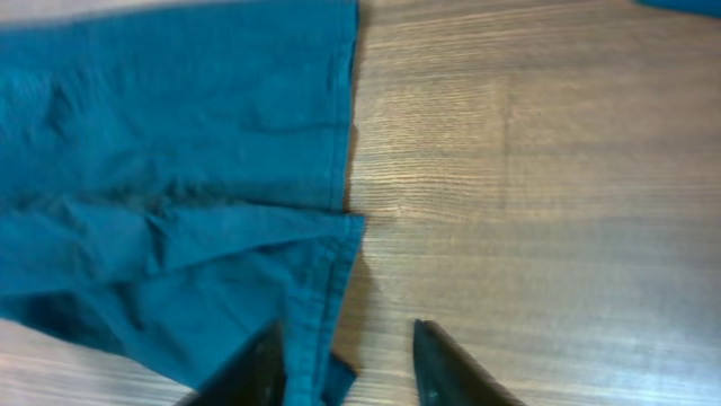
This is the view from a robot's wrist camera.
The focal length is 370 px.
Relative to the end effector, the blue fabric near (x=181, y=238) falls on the left.
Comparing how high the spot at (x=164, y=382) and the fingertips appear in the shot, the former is lower.
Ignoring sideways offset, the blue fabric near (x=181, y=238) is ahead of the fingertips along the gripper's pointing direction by 0.167 m.
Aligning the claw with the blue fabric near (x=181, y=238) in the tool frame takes 0.134 m left and 0.069 m down.
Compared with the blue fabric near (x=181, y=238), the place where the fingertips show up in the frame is lower.
